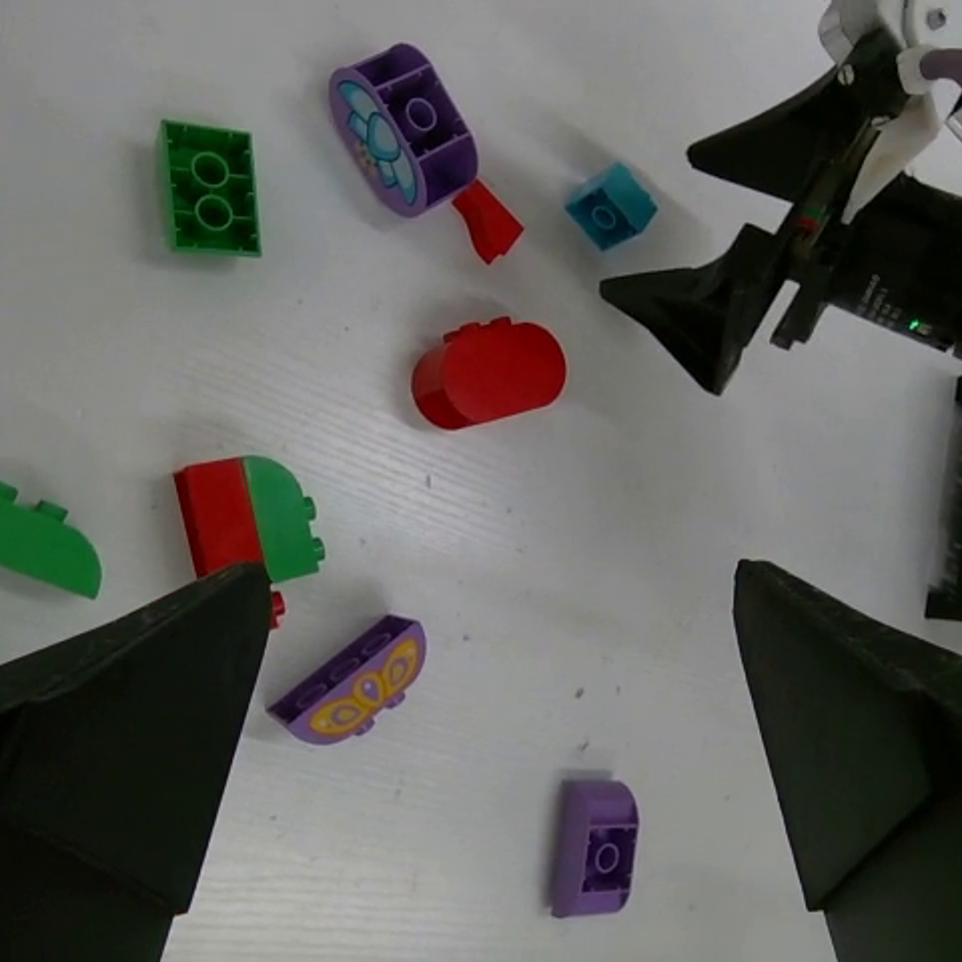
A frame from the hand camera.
<question>To drag the green brick at (x=207, y=161) toward the centre of the photo, which way should it be pulled, left or right? Return JSON.</question>
<answer>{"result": "right"}</answer>
<question>Does the green brick at (x=207, y=161) lie within pixel columns width / 2 to width? Return JSON.</question>
<answer>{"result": "no"}</answer>
